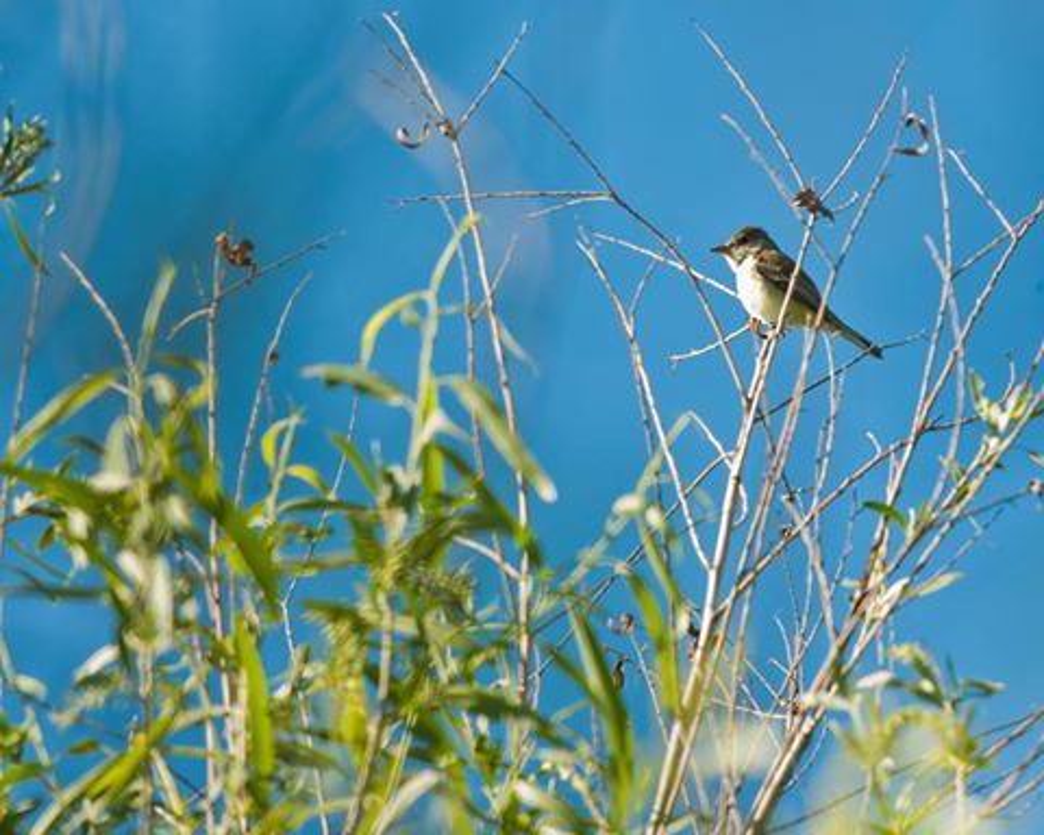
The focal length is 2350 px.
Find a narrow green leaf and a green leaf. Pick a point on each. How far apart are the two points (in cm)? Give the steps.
Narrow green leaf: at (255, 714), depth ≈ 128.6 cm
Green leaf: at (607, 716), depth ≈ 129.9 cm
Gap across the image ≈ 19.4 cm
Depth gap = 129.9 - 128.6 = 1.3 cm
Straight-line distance = √(gap across the image² + depth gap²) = √(19.4² + 1.3²) = 19.4 cm
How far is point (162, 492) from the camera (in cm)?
128.5
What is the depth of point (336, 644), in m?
1.297
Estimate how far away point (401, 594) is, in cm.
129.5
